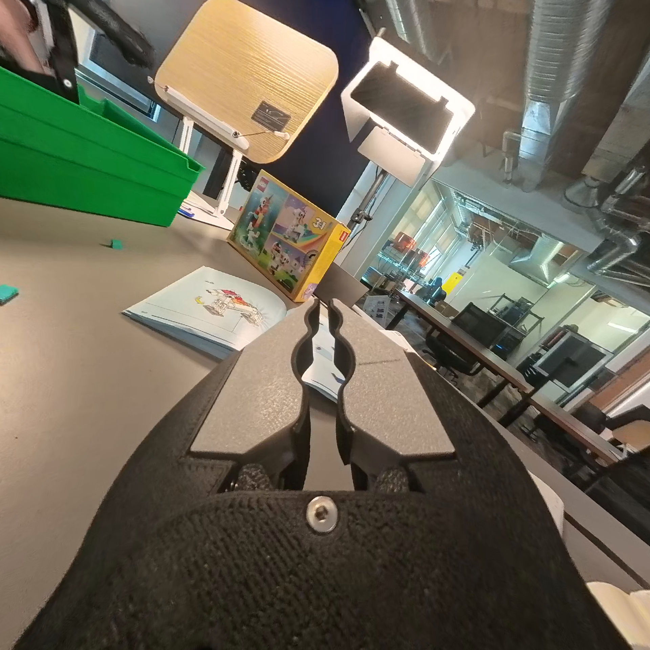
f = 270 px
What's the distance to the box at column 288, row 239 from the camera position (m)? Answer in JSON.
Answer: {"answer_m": 0.443}
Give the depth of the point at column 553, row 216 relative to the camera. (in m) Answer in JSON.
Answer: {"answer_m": 4.023}
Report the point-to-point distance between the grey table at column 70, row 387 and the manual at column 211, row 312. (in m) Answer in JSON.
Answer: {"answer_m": 0.125}
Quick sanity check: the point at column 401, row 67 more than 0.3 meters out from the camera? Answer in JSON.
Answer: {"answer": true}
